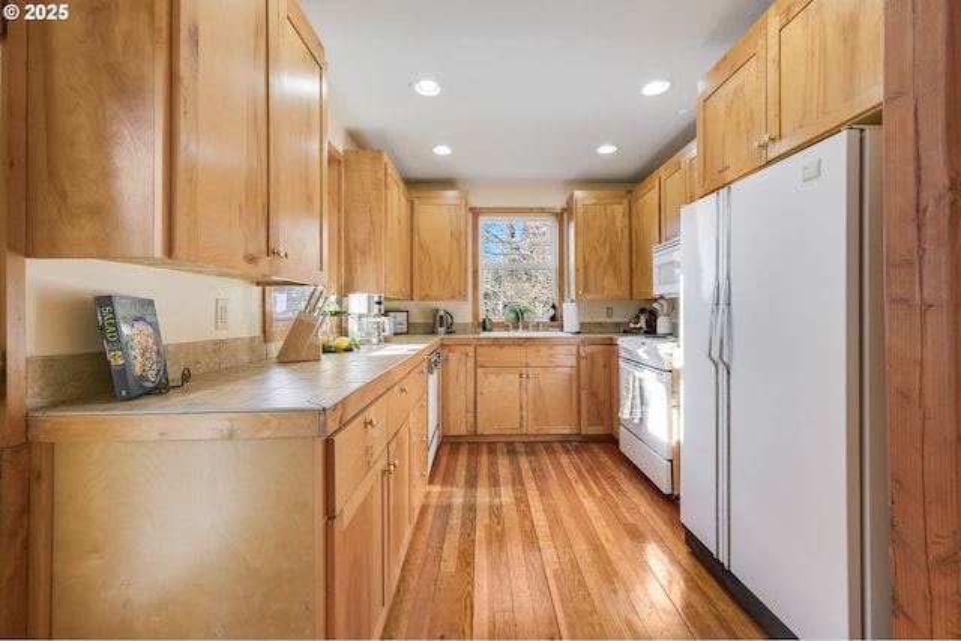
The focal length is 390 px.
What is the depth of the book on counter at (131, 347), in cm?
96.7
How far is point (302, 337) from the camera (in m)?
1.701
